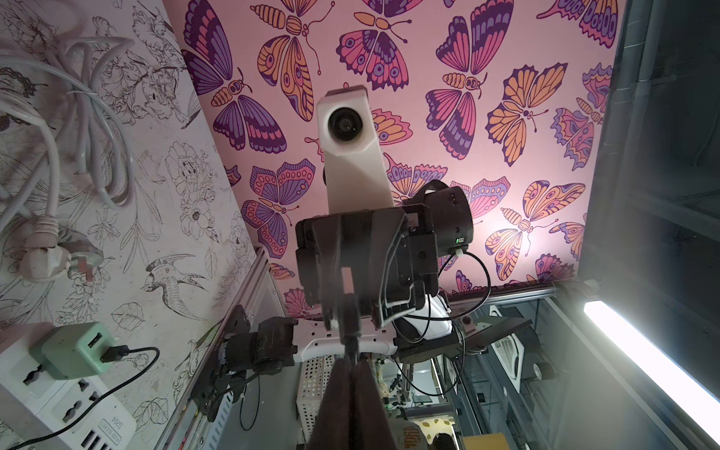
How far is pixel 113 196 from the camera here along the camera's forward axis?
13.47 inches

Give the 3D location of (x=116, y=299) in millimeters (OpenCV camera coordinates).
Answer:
(-305, 88, 330)

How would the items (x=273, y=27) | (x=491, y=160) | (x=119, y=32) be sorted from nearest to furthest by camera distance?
(x=119, y=32) < (x=273, y=27) < (x=491, y=160)

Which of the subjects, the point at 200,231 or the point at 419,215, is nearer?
the point at 419,215

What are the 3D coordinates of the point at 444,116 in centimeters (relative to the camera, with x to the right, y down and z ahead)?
(20.3, -24.6, 65.3)

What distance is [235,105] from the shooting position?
2.040 ft

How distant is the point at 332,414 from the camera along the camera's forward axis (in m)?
0.07

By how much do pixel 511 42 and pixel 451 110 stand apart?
6.70 inches

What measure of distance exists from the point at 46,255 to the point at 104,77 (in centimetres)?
25.9

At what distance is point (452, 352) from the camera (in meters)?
0.49

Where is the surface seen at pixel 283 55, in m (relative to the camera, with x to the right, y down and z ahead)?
(-0.168, -0.346, 0.582)

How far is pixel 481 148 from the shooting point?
2.267 feet

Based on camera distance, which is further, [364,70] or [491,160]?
[491,160]

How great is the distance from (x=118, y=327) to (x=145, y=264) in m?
0.09

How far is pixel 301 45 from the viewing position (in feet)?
1.89

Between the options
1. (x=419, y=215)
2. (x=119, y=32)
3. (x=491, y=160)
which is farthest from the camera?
(x=491, y=160)

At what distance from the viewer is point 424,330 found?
445mm

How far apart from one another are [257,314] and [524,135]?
79.0 cm

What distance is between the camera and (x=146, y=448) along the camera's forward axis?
1.114ft

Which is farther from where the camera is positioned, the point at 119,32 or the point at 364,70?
the point at 364,70

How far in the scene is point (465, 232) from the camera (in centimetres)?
26.2

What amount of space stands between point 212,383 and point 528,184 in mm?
843

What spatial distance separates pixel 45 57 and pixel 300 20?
416 millimetres
